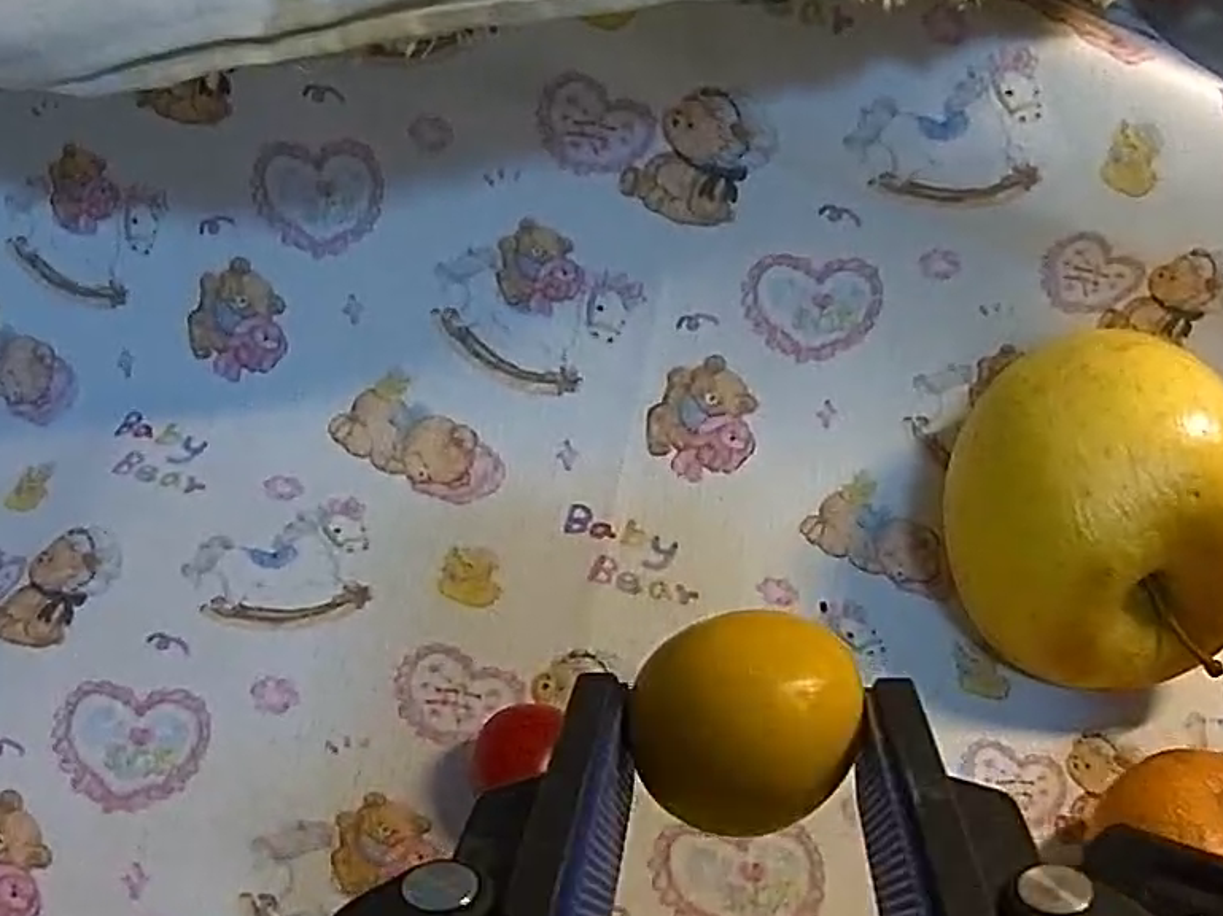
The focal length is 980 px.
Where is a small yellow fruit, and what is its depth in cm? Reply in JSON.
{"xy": [751, 706], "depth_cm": 10.8}
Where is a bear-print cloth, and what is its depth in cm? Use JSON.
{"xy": [450, 376], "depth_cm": 25.5}
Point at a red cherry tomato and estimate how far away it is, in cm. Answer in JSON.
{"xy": [512, 749], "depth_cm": 17.6}
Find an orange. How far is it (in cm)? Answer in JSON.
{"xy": [1201, 799], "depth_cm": 17.8}
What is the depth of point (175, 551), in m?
0.211
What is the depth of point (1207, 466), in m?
0.203
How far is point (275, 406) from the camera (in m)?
0.248
